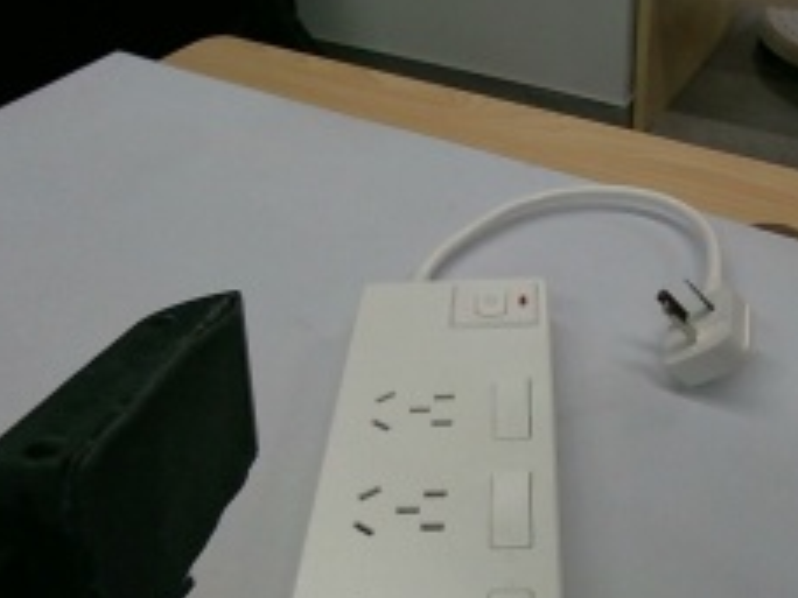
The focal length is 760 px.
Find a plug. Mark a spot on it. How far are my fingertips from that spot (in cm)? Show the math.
Where the fingertips would meet: pixel (559, 320), depth ≈ 11.2 cm
Plug: pixel (708, 330), depth ≈ 31.0 cm
Forward = object depth - fingertip depth = 31.0 - 11.2 = 19.8 cm
Right of the fingertips ≈ 7.7 cm
Down from the fingertips ≈ 1.6 cm
Distance = √(forward² + right² + down²) = √(19.8² + 7.7² + 1.6²) = 21.3 cm
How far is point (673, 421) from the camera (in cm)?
31.1
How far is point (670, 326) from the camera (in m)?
0.333
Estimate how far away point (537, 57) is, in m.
1.643
